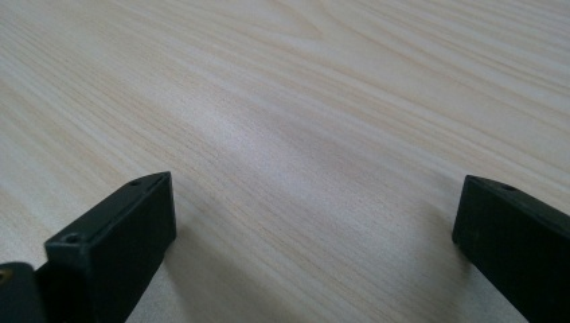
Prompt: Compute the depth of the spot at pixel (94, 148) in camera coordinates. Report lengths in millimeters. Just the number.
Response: 114

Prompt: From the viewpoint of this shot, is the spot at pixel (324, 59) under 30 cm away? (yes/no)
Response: Yes

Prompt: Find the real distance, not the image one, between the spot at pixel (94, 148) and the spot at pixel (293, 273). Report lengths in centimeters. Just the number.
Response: 9.0

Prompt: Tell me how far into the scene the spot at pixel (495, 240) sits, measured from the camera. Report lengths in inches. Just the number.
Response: 2.8

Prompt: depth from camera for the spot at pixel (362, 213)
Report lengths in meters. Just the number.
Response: 0.102

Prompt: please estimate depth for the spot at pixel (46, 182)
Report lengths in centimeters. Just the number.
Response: 10.8

